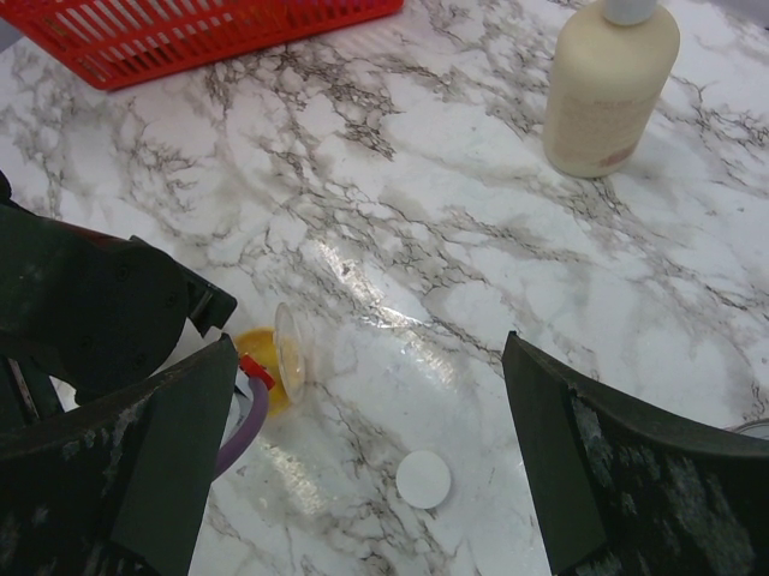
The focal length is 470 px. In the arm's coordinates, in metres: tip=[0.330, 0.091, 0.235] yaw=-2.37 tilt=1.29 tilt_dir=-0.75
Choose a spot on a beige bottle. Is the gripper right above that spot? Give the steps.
Beige bottle: at (618, 47)
Where the gripper would land: (433, 434)
Offset right in the picture ≈ 0.141 m
Offset up in the picture ≈ 0.215 m
Picture right, in the arm's axes = (cos(yaw), sin(yaw)) = (cos(-2.37), sin(-2.37)) = (-0.717, -0.697)
Picture up, in the arm's axes = (-sin(yaw), cos(yaw)) = (0.697, -0.717)
Move = offset right × picture right + offset up × picture up = 0.141 × (-0.717, -0.697) + 0.215 × (0.697, -0.717) = (0.049, -0.252) m
Target = tip + move = (0.330, 0.091) + (0.049, -0.252) = (0.379, -0.161) m
Length of the move = √(0.049² + (-0.252)²) = 0.257 m
Lined up (within 0.02 m)? 0.257 ≥ 0.02, so no
